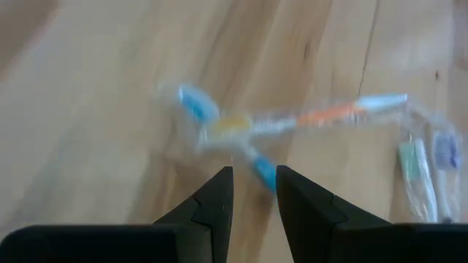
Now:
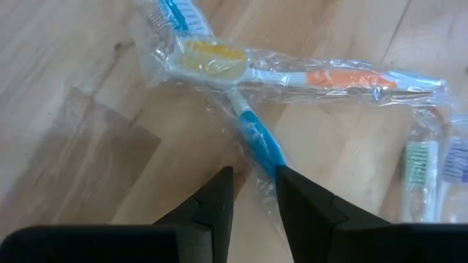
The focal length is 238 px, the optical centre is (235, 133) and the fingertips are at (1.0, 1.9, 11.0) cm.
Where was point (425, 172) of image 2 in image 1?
[418, 164]
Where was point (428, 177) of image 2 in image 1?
[422, 169]
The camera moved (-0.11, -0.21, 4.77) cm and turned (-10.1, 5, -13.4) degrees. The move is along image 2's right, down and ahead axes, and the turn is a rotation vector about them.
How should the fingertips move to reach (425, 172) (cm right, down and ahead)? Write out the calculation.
Match in image 1: (418, 164)
Lens distortion: small
Corrected for the turn = (418, 164) rotated by (10.1, -5, 13.4) degrees = (377, 158)
Shift in x = 377 - 425 = -48 px
Pixels from centre = 377 - 235 = 142 px
Depth = (focal length * move right - pixels from centre * move ahead) / shift = (238 * (-0.11) - 142 * 4.77) / (-48) = (-26.18 - 677.34) / (-48) = -703.52 / (-48) = 14.7 cm
Right of the camera ~ 12.0 cm
Down from the camera ~ 2.4 cm
Offset = (right, down, depth) - fingertips = (12.0, 2.4, 14.7) - (1.0, 1.9, 11.0) = (11.0, 0.5, 3.7) cm
Between the fingers? no
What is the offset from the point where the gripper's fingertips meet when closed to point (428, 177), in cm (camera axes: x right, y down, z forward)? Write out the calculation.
Match in image 1: (422, 169)
Lens distortion: small
Corrected for the turn = (422, 169) rotated by (10.1, -5, 13.4) degrees = (379, 163)
Shift in x = 379 - 428 = -49 px
Pixels from centre = 379 - 235 = 144 px
Depth = (focal length * move right - pixels from centre * move ahead) / shift = (238 * (-0.11) - 144 * 4.77) / (-49) = (-26.18 - 686.88) / (-49) = -713.06 / (-49) = 14.6 cm
Right of the camera ~ 12.1 cm
Down from the camera ~ 2.8 cm
Offset = (right, down, depth) - fingertips = (12.1, 2.8, 14.6) - (1.0, 1.9, 11.0) = (11.1, 0.9, 3.6) cm
Between the fingers? no
